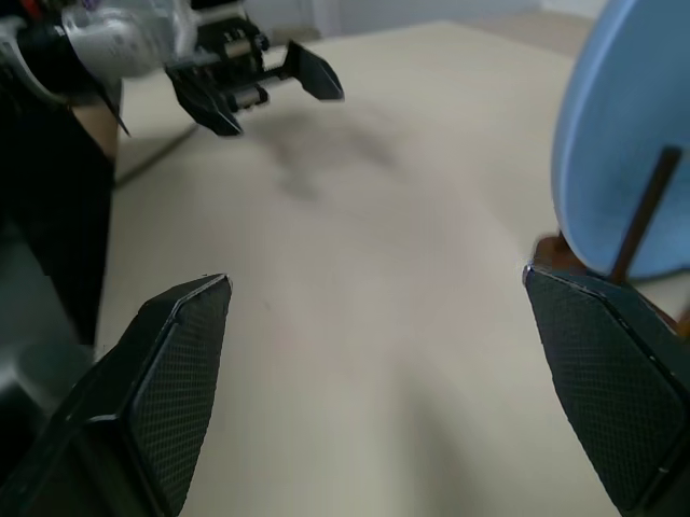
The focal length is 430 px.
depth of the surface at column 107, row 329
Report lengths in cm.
25.6 cm
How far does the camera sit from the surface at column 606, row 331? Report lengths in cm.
7.0 cm
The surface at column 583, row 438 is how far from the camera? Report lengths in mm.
78 mm
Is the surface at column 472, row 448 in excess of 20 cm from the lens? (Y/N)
N
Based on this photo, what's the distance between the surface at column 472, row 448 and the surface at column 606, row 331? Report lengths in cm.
12.3 cm
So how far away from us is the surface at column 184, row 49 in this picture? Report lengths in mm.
331 mm
